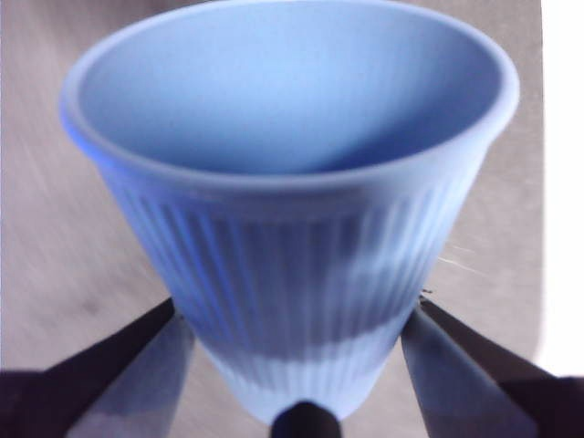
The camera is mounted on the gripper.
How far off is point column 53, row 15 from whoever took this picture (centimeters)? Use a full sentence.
The range from the camera to point column 53, row 15 is 20.1 centimeters.
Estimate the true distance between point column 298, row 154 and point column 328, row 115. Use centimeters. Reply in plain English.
Straight-line distance, point column 298, row 154 to point column 328, row 115: 1.5 centimeters.
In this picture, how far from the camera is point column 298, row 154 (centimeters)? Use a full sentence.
The estimated depth of point column 298, row 154 from the camera is 12.3 centimeters.
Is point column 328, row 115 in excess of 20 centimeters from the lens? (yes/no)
No
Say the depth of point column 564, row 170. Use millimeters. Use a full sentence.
From where the picture was taken, point column 564, row 170 is about 624 millimeters away.
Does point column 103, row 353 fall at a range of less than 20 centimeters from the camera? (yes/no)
Yes
